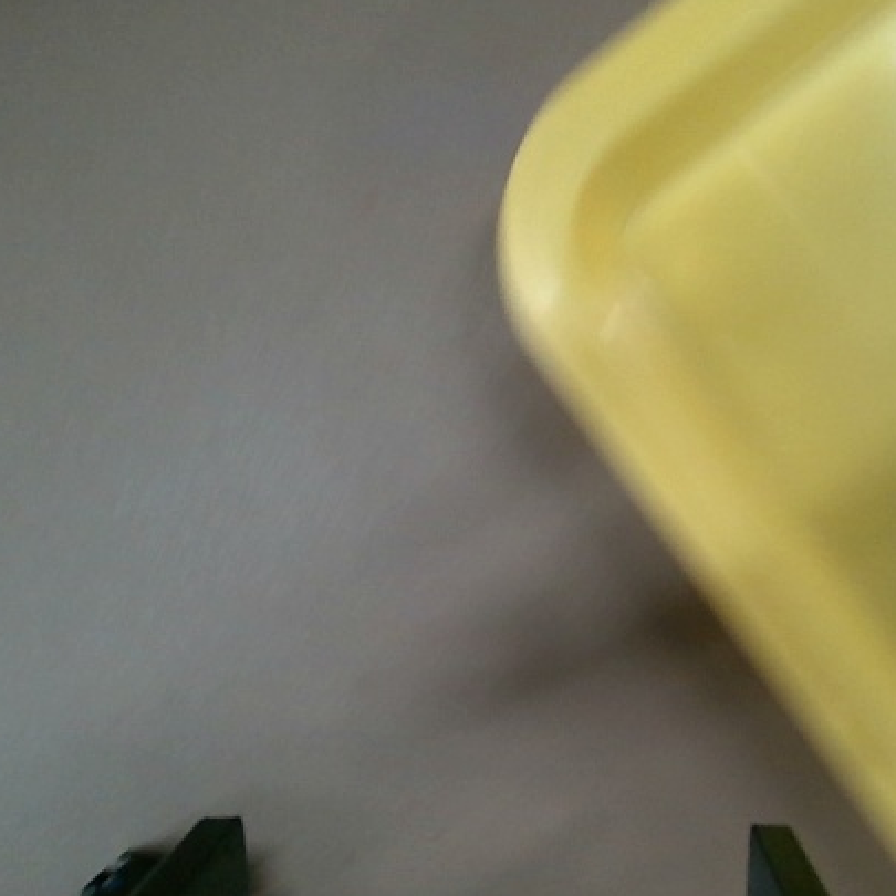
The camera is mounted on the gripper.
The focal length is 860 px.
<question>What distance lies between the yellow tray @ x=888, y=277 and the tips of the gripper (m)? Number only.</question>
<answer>0.152</answer>
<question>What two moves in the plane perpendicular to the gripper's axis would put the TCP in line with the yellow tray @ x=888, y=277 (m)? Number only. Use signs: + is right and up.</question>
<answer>0.088, 0.114</answer>
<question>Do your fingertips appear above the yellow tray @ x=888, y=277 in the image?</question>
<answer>no</answer>
